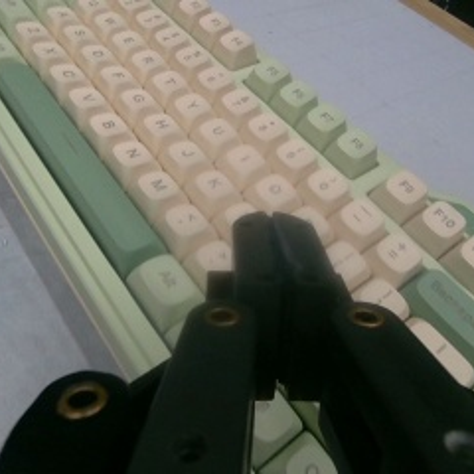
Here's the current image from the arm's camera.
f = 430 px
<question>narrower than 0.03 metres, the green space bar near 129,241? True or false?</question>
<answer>True.</answer>
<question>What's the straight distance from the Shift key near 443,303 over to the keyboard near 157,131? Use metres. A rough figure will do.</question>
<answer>Somewhere around 0.13 metres.</answer>
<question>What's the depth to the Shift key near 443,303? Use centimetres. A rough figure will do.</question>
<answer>The Shift key near 443,303 sits about 15 centimetres away.</answer>
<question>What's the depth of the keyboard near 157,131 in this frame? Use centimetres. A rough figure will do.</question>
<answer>It's 18 centimetres away.</answer>
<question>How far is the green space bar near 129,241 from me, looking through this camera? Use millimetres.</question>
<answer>143 millimetres from the camera.</answer>
